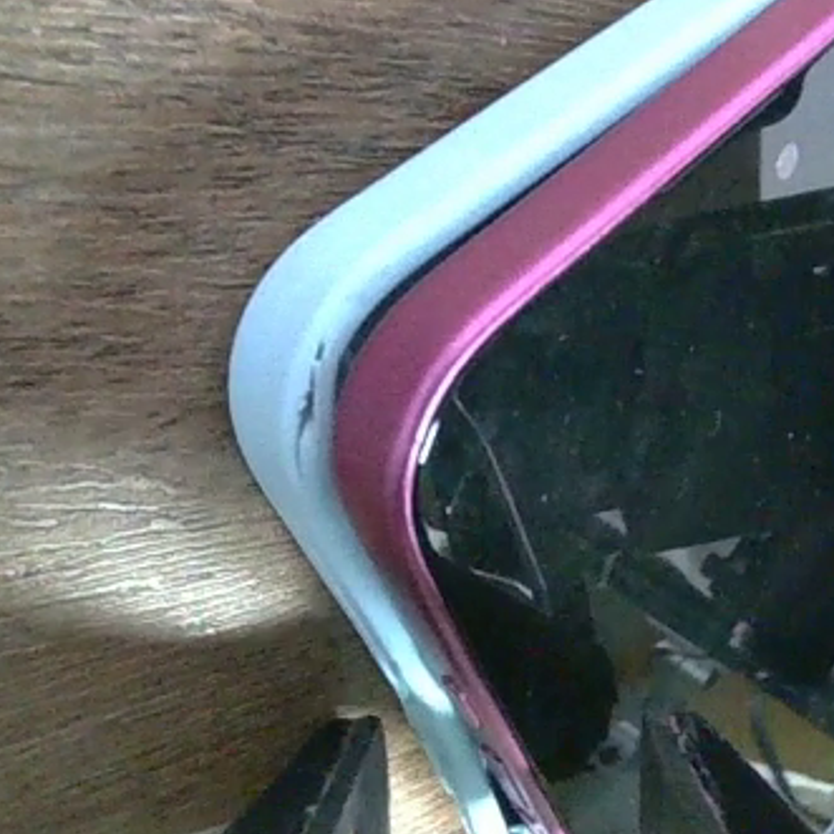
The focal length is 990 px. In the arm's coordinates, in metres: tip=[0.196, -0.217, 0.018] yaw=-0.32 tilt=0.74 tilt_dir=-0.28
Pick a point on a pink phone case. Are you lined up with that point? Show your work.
Pink phone case: pixel (439, 323)
Where the gripper would land if lowered straight down: (515, 774)
Gap right in the picture: about -0.011 m
Gap up in the picture: about 0.049 m
Picture right, in the arm's axes = (cos(yaw), sin(yaw)) = (cos(-0.32), sin(-0.32)) = (0.949, -0.315)
Picture up, in the arm's axes = (-sin(yaw), cos(yaw)) = (0.315, 0.949)
Move = gap right * picture right + gap up * picture up = -0.011 * (0.949, -0.315) + 0.049 * (0.315, 0.949) = (0.005, 0.050) m
Goal = tip + move = (0.196, -0.217) + (0.005, 0.050) = (0.201, -0.167) m
Length of the move = sqrt(0.005^2 + 0.050^2) = 0.050 m
Lined up (within 0.02 m)? 0.050 >= 0.02, so no
